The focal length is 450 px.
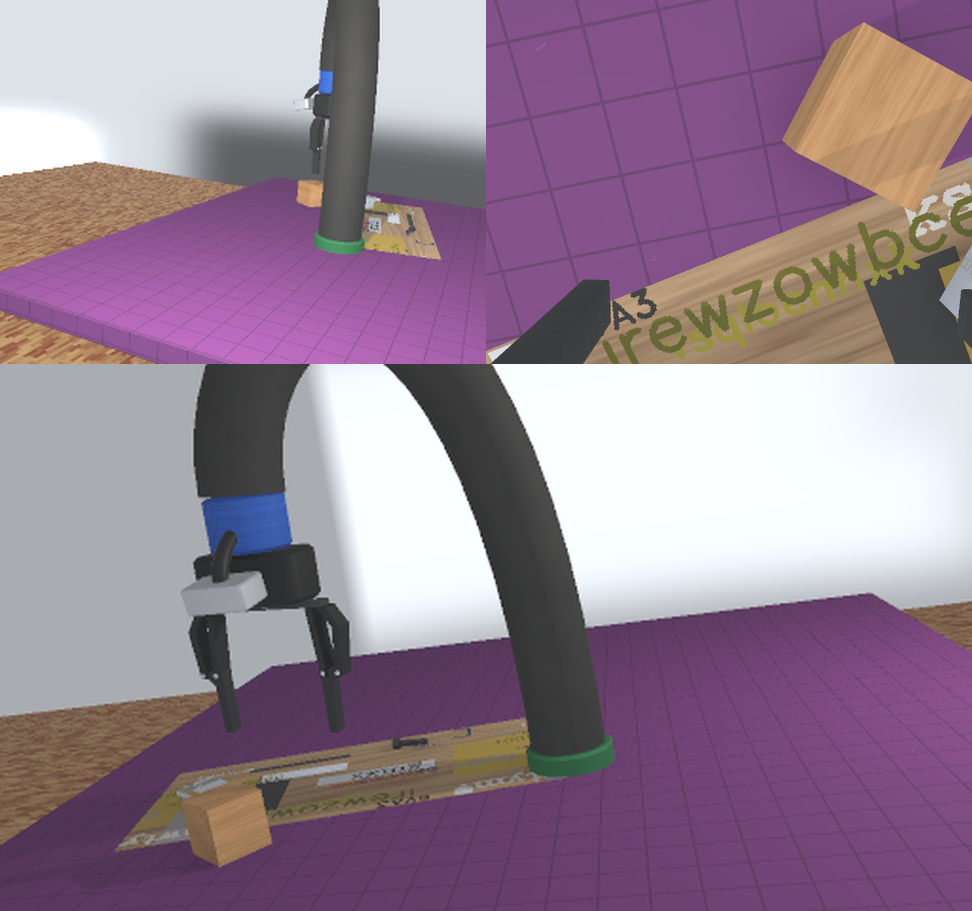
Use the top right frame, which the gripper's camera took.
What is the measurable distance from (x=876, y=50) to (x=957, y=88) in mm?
35

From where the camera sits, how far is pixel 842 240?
0.766 ft

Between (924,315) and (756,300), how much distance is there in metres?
0.092

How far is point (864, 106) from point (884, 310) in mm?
126

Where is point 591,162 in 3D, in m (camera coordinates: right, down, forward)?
(-0.069, -0.010, 0.230)

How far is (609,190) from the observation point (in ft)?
0.761

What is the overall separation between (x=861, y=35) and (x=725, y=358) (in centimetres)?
18.0

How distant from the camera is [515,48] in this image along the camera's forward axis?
0.221m

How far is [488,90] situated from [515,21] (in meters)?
0.036

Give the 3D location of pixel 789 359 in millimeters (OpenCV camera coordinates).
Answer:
(33, 98, 246)

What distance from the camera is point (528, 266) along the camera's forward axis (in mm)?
240

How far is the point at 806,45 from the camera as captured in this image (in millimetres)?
217

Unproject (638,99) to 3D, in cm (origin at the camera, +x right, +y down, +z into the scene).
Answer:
(-4.5, -4.1, 22.4)

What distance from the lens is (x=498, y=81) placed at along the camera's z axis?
8.80 inches

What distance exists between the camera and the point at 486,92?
0.225 metres

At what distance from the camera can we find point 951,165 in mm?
225

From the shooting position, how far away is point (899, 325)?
241 mm

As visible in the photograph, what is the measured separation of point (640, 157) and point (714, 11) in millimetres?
80
